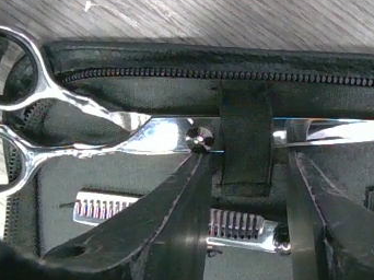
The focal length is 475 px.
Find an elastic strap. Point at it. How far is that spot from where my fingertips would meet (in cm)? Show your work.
Where the fingertips would meet: pixel (244, 161), depth ≈ 14.9 cm
Elastic strap: pixel (247, 133), depth ≈ 14.3 cm
Forward = object depth - fingertip depth = 14.3 - 14.9 = -0.6 cm
Right of the fingertips ≈ 0.1 cm
Down from the fingertips ≈ -0.9 cm
Distance = √(forward² + right² + down²) = √((-0.6)² + 0.1² + (-0.9)²) = 1.1 cm
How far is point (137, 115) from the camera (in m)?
0.148
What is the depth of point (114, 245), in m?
0.073
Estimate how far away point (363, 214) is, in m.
0.092
